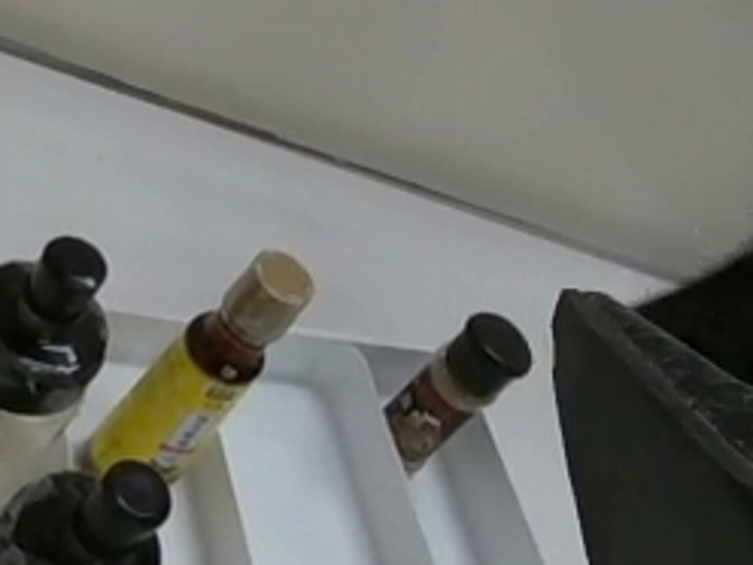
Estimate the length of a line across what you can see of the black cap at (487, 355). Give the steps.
Actual size ≈ 4.1 cm
Endpoints: (459, 384), (515, 328)
Size in the image = √((515 - 459)² + (384 - 328)²) = 79 px
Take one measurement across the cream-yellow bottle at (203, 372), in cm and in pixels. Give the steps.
Actual size ≈ 3.5 cm
Endpoints: (171, 345), (236, 400)
Size in the image = √((236 - 171)² + (400 - 345)²) = 85 px
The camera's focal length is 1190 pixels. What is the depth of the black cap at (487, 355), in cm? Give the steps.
Distance from the camera = focal length · actual size / size in the image = 1190 · 4.1 / 79 = 61.8 cm
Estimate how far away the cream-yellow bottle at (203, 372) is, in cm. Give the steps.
Distance from the camera = focal length · actual size / size in the image = 1190 · 3.5 / 85 = 49.0 cm
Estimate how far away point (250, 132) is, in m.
0.83
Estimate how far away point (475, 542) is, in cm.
65.0
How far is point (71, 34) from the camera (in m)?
0.75
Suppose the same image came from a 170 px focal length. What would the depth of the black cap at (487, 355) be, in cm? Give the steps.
Distance from the camera = focal length · actual size / size in the image = 170 · 4.1 / 79 = 8.8 cm
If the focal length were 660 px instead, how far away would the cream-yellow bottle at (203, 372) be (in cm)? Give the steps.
Distance from the camera = focal length · actual size / size in the image = 660 · 3.5 / 85 = 27.2 cm
